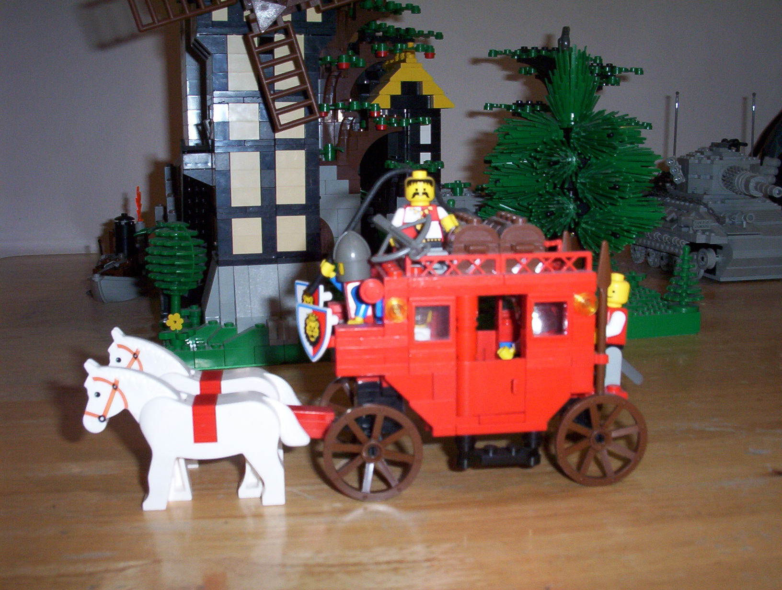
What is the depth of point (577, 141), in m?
0.500
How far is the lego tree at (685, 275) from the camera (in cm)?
55.4
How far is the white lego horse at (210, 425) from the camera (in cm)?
28.9
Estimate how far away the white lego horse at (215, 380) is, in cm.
32.0
